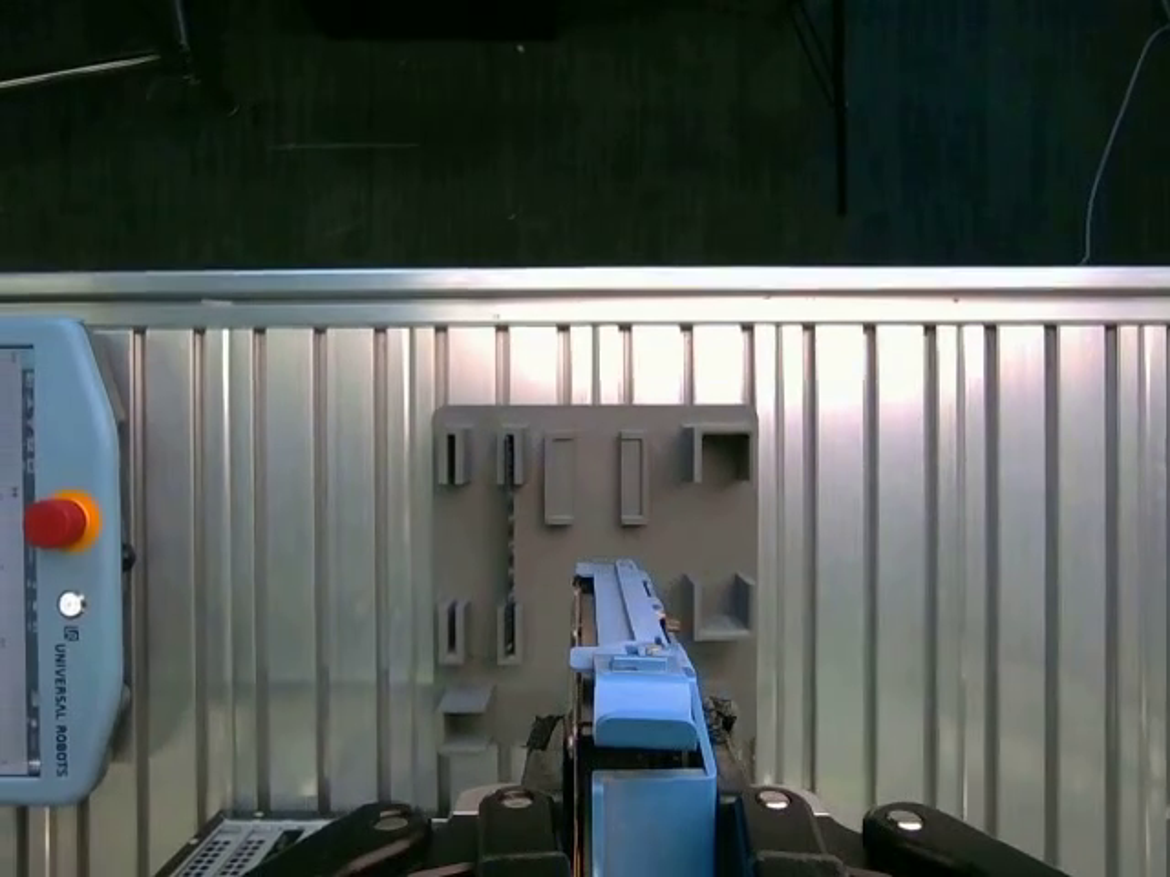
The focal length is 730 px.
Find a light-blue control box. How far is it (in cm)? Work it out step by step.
Position in the image: (55, 569)
Edge pixels: (63, 318), (63, 804)
Apparent span = 804 − 318 = 486 px
True span ≈ 28.9 cm
Depth = focal length × true span ÷ apparent span = 730 × 28.9 ÷ 486 = 43.4 cm
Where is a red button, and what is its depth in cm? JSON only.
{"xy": [53, 523], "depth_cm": 40.6}
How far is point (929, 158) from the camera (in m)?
1.288
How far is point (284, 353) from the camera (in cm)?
46.7
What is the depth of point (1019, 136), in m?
1.295
